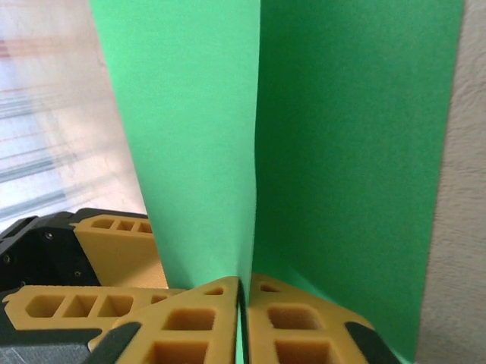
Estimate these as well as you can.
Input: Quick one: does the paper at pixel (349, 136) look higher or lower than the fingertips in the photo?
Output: Higher.
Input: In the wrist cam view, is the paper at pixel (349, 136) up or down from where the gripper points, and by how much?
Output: Up by 5.1 cm.
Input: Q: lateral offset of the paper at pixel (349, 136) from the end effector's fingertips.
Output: Right by 2.3 cm.
